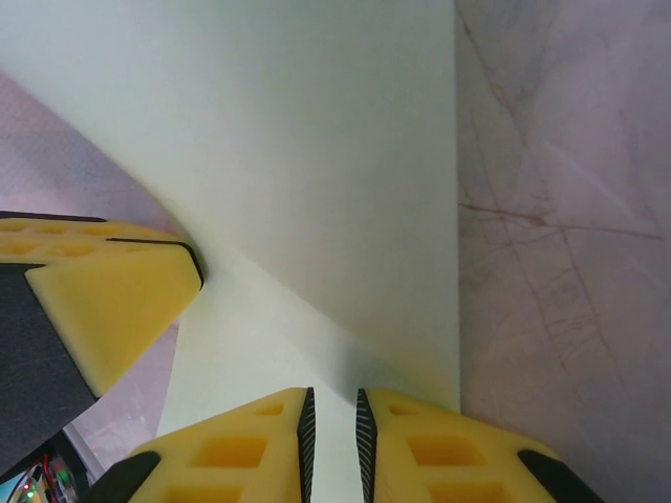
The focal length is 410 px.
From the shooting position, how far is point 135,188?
13.9 cm

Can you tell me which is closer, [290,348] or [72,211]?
[290,348]

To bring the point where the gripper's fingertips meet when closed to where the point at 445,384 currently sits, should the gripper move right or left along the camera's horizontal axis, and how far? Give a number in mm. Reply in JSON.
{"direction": "right", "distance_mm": 20}

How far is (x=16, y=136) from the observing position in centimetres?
21.3

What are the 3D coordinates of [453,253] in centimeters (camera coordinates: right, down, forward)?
(2.1, 0.0, 6.9)

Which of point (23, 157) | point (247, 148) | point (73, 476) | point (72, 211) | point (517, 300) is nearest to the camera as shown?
point (517, 300)

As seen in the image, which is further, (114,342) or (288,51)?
(114,342)

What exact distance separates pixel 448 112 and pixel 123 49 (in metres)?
0.103

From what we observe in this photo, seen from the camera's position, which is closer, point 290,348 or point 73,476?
point 290,348

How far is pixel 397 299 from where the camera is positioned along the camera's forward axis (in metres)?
0.079

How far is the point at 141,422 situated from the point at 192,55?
188 millimetres

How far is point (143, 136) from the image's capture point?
0.125 m

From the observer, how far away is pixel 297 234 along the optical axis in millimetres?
92

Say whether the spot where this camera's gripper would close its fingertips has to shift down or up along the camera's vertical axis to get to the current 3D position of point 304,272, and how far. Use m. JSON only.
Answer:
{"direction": "up", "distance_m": 0.031}

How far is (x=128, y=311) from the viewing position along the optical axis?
0.103 m

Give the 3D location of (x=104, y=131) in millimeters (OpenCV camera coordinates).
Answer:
(-79, -42, 142)

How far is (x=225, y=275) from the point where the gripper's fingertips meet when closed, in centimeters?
4.9

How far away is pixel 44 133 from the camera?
0.184 metres

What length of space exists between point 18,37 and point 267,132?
15.3 centimetres

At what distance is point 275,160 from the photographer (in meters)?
0.090

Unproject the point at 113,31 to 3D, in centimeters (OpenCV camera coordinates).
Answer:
(-6.3, -6.5, 11.9)

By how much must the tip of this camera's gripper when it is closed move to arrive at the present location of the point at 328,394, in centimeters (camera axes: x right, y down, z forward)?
(-0.2, 0.0, 0.9)

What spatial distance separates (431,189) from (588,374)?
1.43 inches

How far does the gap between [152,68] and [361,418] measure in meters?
0.104

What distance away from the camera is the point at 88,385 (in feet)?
0.324

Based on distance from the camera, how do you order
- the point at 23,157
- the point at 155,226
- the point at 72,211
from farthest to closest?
the point at 23,157 → the point at 72,211 → the point at 155,226

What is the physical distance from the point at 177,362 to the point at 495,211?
0.136 m
